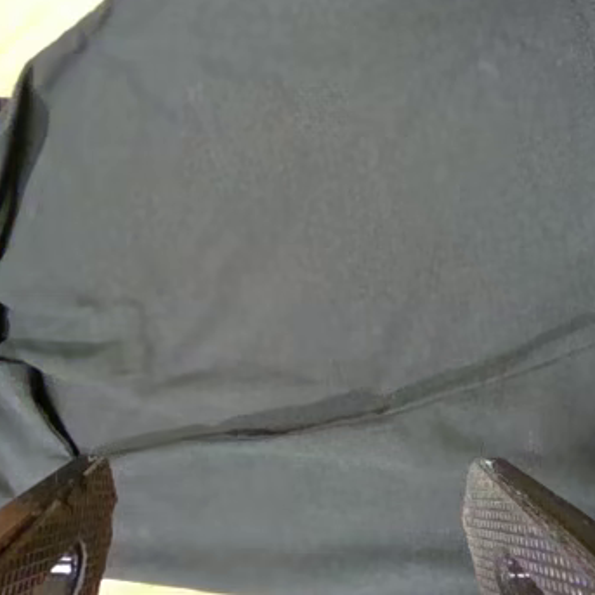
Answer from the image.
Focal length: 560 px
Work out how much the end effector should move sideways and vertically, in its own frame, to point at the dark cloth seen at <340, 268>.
2.4 centimeters to the right and 3.4 centimeters down.
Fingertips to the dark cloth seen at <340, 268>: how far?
About 17.8 centimeters.
